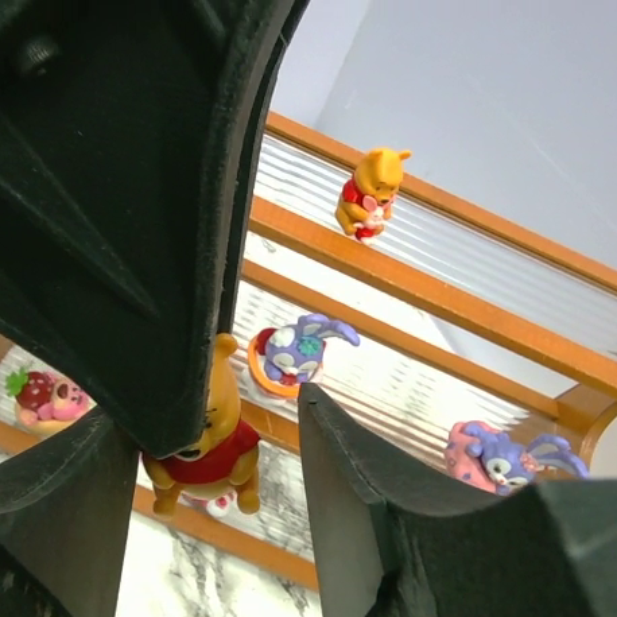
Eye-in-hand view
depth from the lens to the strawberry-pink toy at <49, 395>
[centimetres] 43.7 cm.
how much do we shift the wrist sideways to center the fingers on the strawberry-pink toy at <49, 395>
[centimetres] Left by 15.1 cm.
